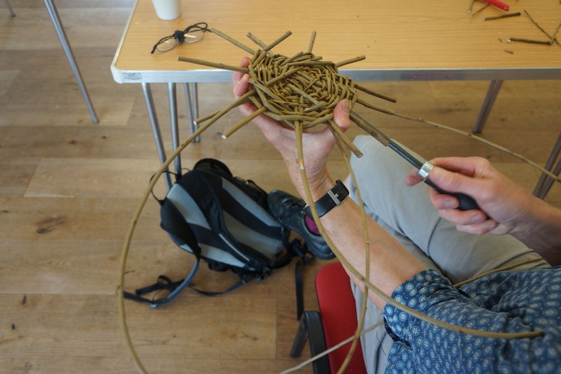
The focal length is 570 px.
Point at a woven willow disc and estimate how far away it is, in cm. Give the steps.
Position in the image: (298, 87)
Edge pixels: (250, 77), (356, 100)
Apparent size = √((356 - 250)² + (100 - 77)²) = 108 px
True size ≈ 16.3 cm
Depth = focal length · true size / apparent size = 570 · 16.3 / 108 = 86.0 cm
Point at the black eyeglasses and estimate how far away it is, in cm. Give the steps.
Position in the image: (181, 37)
Edge pixels: (150, 52), (207, 26)
Apparent size = √((207 - 150)² + (52 - 26)²) = 63 px
True size ≈ 13.2 cm
Depth = focal length · true size / apparent size = 570 · 13.2 / 63 = 119.4 cm
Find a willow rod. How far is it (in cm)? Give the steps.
Position in the image: (244, 122)
Edge pixels: (222, 138), (265, 107)
Apparent size = √((265 - 222)² + (138 - 107)²) = 53 px
True size ≈ 7.1 cm
Depth = focal length · true size / apparent size = 570 · 7.1 / 53 = 76.4 cm
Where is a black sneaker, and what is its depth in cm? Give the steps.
Position in the image: (297, 221)
Edge pixels: (271, 191), (328, 258)
Apparent size = √((328 - 271)² + (258 - 191)²) = 88 px
True size ≈ 23.6 cm
Depth = focal length · true size / apparent size = 570 · 23.6 / 88 = 152.9 cm
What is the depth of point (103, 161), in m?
1.83
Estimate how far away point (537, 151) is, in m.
1.91
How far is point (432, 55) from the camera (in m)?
1.19
